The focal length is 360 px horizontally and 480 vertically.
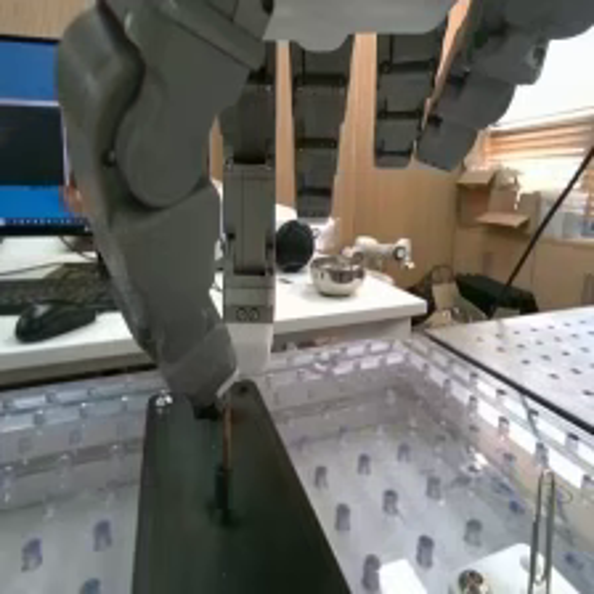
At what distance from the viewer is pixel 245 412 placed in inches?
8.47

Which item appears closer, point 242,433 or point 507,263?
point 242,433

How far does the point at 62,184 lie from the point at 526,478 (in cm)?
95.1

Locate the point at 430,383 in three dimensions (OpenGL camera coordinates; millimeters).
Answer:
(98, -50, -273)

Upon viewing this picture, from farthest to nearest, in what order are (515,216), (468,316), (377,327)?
(515,216)
(468,316)
(377,327)

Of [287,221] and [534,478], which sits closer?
[534,478]

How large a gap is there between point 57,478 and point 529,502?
0.230 m

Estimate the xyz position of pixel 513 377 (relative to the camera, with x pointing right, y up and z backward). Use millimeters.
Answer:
(165, -48, -281)

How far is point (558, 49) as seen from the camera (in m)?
2.687

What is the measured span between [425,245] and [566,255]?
100.5 centimetres

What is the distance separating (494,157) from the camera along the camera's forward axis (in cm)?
318.3

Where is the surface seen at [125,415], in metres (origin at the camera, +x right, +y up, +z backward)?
(-0.112, -0.058, -0.232)

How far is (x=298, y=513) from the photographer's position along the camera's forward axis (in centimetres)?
14.8

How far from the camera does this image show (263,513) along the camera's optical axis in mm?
148

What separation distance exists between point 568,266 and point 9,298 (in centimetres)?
293.2

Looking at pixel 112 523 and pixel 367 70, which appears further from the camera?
pixel 367 70

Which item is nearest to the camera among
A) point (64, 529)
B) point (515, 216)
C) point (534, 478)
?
point (64, 529)

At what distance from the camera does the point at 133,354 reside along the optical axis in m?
0.548

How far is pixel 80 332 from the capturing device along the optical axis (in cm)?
55.5

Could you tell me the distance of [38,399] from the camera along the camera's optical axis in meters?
0.247

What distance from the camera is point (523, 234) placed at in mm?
2690

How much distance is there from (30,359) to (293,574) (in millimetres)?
527

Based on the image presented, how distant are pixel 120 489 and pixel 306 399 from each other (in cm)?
12.0
